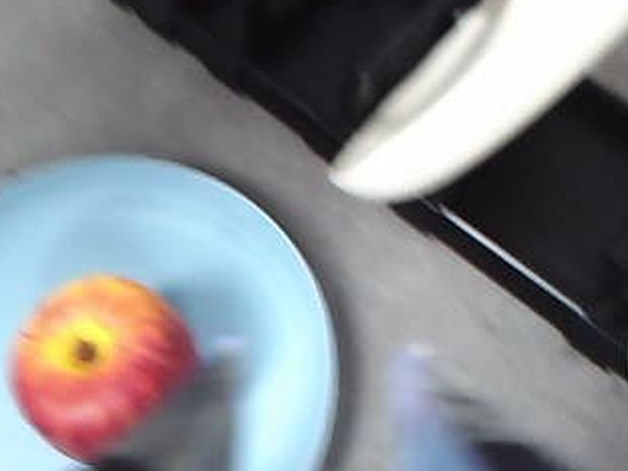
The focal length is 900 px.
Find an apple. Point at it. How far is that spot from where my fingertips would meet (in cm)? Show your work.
Where the fingertips would meet: at (323, 371), depth ≈ 13.4 cm
Apple: at (103, 349), depth ≈ 34.2 cm
Ahead = object depth - fingertip depth = 34.2 - 13.4 = 20.8 cm
Right of the fingertips ≈ -8.3 cm
Down from the fingertips ≈ 3.2 cm
Straight-line distance = sqrt(ahead^2 + right^2 + down^2) = sqrt(20.8^2 + (-8.3)^2 + 3.2^2) = 22.6 cm
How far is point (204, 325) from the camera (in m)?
0.41
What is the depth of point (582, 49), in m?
0.28
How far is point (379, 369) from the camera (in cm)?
40.6
